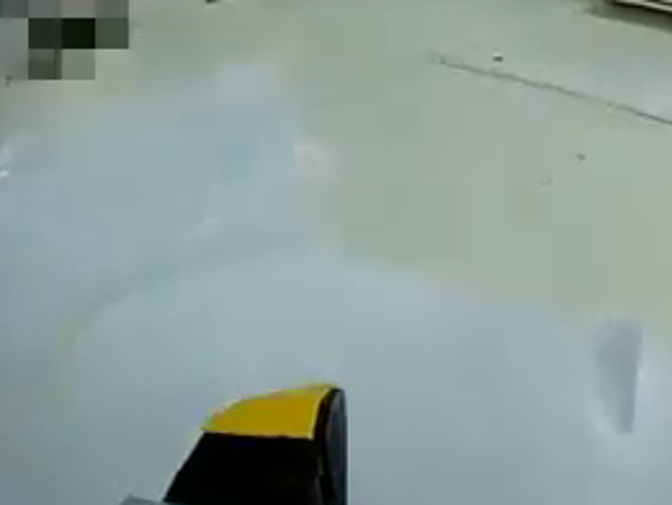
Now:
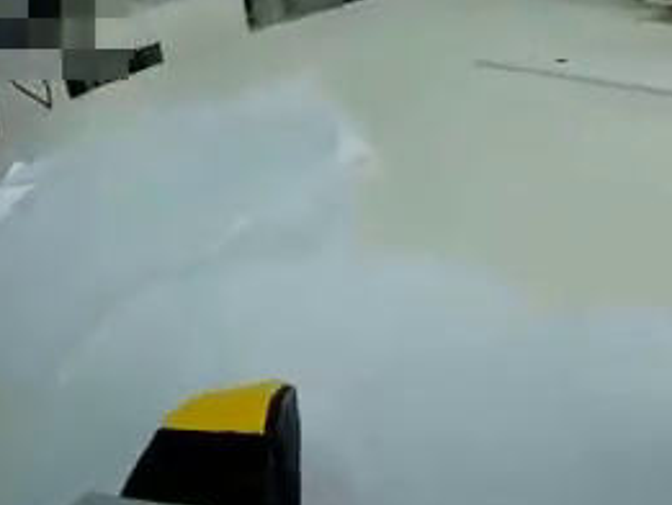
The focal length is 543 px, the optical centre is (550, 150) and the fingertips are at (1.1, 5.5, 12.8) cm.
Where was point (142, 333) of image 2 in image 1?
[126, 331]
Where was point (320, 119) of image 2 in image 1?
[275, 114]
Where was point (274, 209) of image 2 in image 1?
[234, 207]
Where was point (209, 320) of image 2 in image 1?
[184, 318]
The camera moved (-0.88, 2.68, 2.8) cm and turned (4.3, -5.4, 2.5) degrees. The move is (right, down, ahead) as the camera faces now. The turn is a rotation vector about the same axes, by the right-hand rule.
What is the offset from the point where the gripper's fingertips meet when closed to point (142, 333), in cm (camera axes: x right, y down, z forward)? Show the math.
Match in image 1: (126, 331)
Lens distortion: too large to triangulate
Depth by eye ≈ 14.1 cm
Right of the camera ≈ -14.1 cm
Down from the camera ≈ 6.4 cm
Offset = (right, down, depth) - fingertips = (-14.1, 6.4, 14.1) - (1.1, 5.5, 12.8) = (-15.2, 0.9, 1.3) cm
Between the fingers? no
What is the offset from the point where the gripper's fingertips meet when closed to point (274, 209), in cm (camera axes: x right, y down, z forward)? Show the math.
Match in image 1: (234, 207)
Lens distortion: too large to triangulate
Depth by eye ≈ 21.9 cm
Right of the camera ≈ -12.3 cm
Down from the camera ≈ 2.7 cm
Offset = (right, down, depth) - fingertips = (-12.3, 2.7, 21.9) - (1.1, 5.5, 12.8) = (-13.4, -2.8, 9.1) cm
Between the fingers? no
